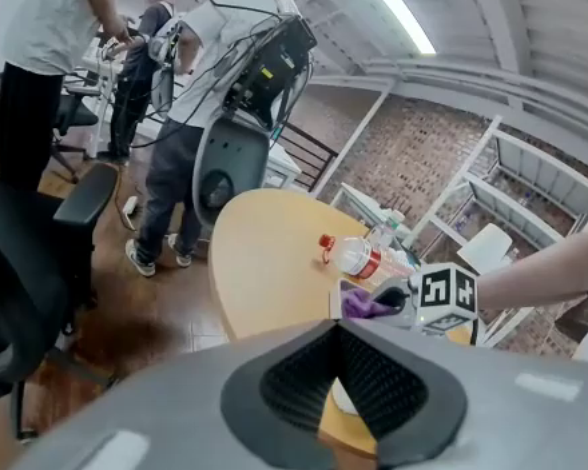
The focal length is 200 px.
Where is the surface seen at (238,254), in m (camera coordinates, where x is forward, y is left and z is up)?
(0.377, 0.103, -0.036)

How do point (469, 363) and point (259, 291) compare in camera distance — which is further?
point (259, 291)

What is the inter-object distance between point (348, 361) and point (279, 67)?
34.19 inches

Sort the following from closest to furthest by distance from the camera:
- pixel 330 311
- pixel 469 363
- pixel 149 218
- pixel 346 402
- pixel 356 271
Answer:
pixel 469 363 < pixel 346 402 < pixel 330 311 < pixel 356 271 < pixel 149 218

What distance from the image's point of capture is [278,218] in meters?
0.59

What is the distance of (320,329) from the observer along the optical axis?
0.10 meters

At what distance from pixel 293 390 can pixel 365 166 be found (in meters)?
3.05

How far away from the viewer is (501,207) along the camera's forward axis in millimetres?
1070

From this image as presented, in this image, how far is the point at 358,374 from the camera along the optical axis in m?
0.09

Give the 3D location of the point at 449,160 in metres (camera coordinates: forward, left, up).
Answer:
(1.716, -1.683, 0.816)

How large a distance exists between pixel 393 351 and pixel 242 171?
874 mm

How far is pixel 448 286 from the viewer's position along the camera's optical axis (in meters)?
0.21

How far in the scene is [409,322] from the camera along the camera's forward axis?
0.27m

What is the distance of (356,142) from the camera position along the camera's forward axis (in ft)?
9.73

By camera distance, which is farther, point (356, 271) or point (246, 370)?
point (356, 271)

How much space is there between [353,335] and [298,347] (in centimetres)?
2.8

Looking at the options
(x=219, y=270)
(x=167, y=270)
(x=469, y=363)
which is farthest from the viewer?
(x=167, y=270)

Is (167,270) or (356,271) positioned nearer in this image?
(356,271)

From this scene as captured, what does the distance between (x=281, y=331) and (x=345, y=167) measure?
327.8cm

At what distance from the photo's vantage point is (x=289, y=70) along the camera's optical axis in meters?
0.64

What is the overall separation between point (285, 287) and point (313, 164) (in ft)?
10.51

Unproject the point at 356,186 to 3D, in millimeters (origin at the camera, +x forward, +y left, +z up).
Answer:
(2799, -901, 720)

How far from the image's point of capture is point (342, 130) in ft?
10.67
